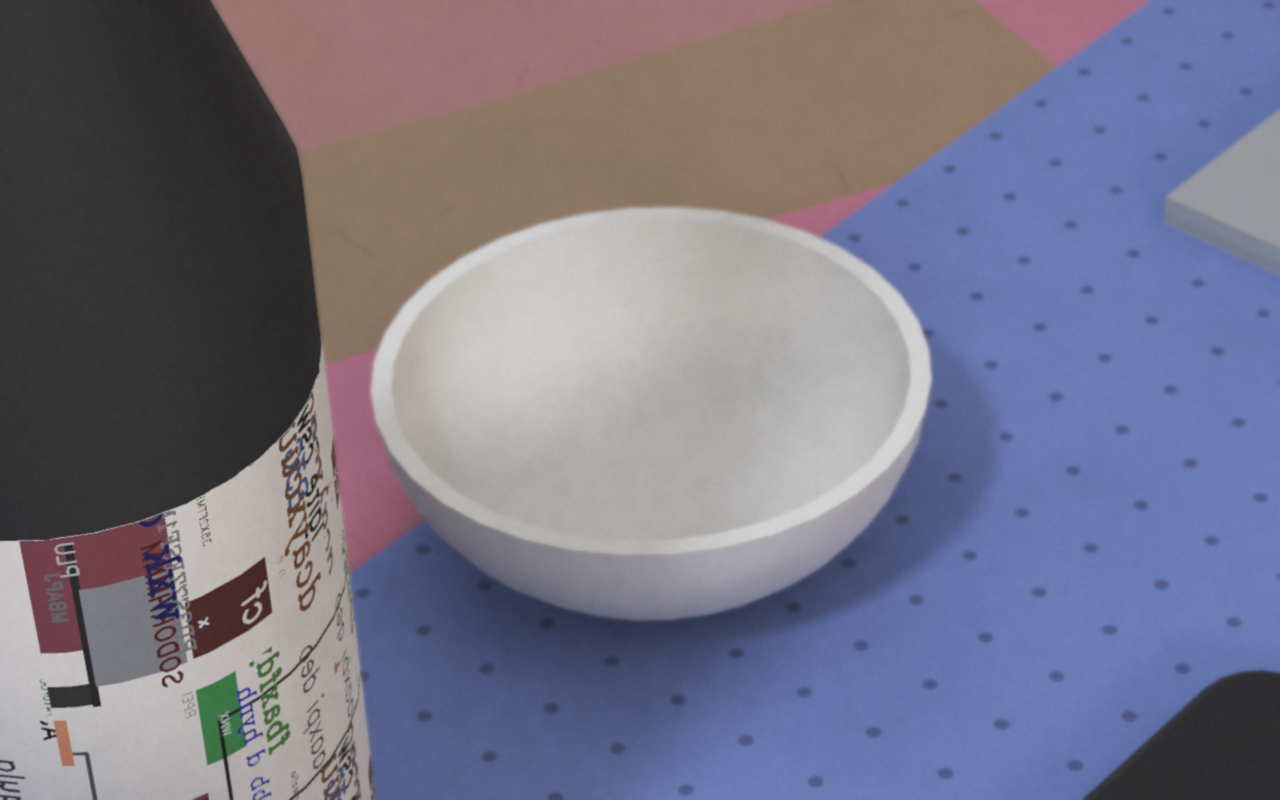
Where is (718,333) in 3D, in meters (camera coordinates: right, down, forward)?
(0.012, -0.011, 0.567)

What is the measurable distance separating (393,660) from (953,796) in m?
0.087

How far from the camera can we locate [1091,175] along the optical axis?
2.033ft

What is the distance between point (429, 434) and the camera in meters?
0.545

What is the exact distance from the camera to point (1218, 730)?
0.500 meters

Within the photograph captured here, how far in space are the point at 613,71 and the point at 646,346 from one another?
98 millimetres

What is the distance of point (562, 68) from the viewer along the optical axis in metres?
0.653

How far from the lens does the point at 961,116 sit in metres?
0.636

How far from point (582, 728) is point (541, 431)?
0.203 feet

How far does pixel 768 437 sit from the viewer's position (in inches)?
22.02

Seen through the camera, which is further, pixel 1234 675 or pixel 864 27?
pixel 864 27

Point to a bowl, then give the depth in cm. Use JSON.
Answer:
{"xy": [652, 407], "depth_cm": 56.6}

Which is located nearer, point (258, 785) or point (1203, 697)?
point (258, 785)

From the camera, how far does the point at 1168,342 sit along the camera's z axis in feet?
1.910

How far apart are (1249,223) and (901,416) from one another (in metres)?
0.104

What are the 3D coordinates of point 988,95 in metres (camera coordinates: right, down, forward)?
(0.063, -0.055, 0.641)

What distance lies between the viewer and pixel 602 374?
0.567 metres

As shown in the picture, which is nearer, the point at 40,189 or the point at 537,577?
the point at 40,189
